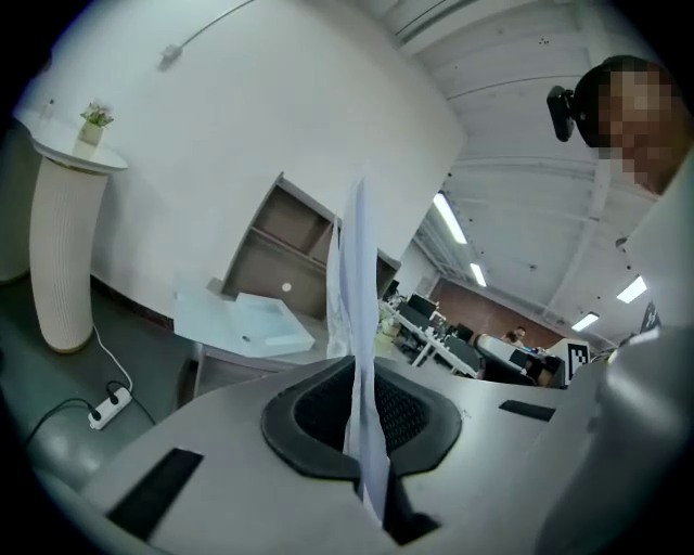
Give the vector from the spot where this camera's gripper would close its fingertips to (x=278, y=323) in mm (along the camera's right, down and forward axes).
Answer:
(-341, 160, 596)

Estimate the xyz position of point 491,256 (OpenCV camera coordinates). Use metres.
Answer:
(3.120, -0.467, 2.945)

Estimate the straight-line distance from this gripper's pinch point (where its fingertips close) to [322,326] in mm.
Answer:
936

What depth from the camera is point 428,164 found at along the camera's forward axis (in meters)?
1.069

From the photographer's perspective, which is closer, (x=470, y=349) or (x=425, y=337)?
(x=470, y=349)

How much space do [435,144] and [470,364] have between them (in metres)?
2.845

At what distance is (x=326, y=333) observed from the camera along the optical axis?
0.949m

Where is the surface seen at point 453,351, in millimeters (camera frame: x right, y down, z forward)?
(1669, 1203, 2257)

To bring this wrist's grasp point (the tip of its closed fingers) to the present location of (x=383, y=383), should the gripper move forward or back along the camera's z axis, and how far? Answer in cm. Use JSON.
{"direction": "back", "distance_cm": 2.7}

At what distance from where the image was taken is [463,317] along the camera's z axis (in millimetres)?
4632

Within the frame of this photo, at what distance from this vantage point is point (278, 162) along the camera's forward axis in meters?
0.675

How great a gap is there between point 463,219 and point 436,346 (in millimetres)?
2330

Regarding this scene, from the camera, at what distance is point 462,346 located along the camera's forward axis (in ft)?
7.261

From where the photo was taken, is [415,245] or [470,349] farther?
[415,245]

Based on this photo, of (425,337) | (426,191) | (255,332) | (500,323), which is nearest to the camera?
(255,332)

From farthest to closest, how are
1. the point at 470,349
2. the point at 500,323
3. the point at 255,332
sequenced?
the point at 500,323 > the point at 470,349 > the point at 255,332

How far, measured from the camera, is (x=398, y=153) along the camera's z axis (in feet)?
3.047

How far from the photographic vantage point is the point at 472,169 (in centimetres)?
152.4

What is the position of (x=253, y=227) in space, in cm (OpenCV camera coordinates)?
(-41.2, -21.4, 62.0)

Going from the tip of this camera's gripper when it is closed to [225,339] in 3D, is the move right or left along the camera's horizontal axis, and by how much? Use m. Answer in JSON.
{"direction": "left", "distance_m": 0.421}

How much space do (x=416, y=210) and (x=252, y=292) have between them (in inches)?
49.79

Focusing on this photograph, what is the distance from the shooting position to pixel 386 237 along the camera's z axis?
44.19 inches

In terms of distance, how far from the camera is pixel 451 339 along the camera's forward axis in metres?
2.377

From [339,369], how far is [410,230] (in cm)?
128.1

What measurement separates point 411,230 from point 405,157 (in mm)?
537

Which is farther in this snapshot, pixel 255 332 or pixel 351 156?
pixel 351 156

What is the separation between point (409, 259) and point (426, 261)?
0.798m
